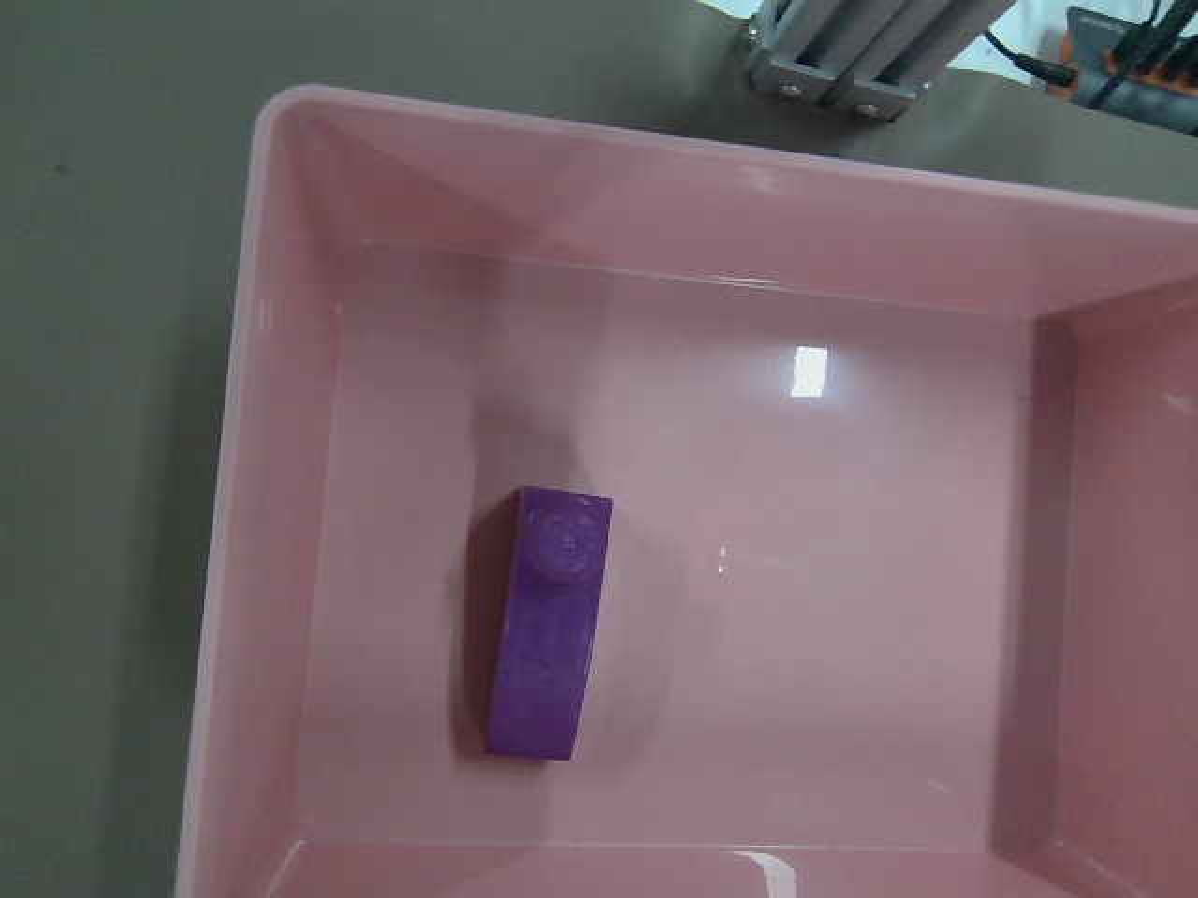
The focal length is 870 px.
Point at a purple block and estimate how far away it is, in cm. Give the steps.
Pixel: (558, 552)
Endpoints: (532, 756), (566, 492)
Apparent span = sqrt((566 - 532)^2 + (756 - 492)^2) = 266 px
Real span: about 10.3 cm
Distance from the camera = focal length * real span / apparent span = 870 * 10.3 / 266 = 33.7 cm
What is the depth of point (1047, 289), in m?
0.352
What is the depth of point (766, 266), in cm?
35.1
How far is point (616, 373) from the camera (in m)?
0.363
